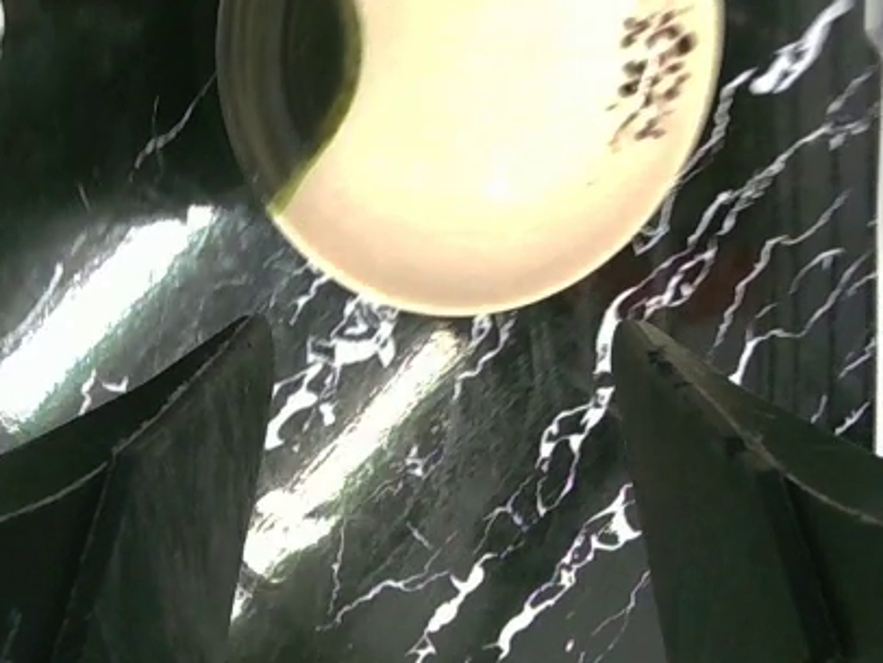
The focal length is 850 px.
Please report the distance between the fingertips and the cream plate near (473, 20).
4.8in.
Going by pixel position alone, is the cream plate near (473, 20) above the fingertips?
Yes.
